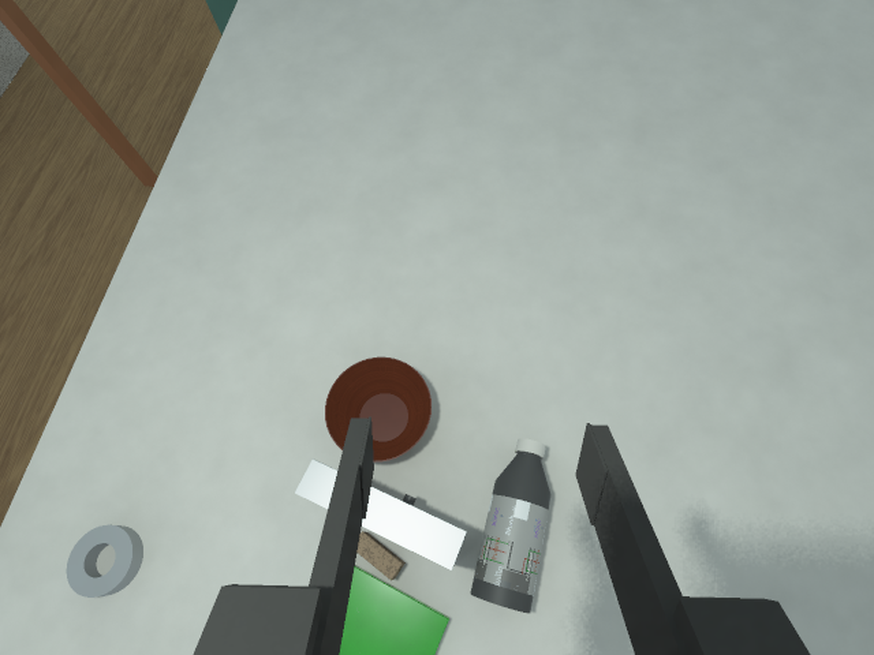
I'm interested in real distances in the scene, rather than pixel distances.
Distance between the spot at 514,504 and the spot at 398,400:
17.7 cm
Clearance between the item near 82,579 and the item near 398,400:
23.0 cm
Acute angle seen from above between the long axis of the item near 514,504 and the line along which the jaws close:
76°
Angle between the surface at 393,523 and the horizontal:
0°
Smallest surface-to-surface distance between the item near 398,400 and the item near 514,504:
8.6 cm
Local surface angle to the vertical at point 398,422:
89°
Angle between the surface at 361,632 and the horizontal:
0°
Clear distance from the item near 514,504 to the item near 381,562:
6.9 cm
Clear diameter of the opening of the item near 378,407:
11.2 cm
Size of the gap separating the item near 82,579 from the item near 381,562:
22.6 cm
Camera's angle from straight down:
24°
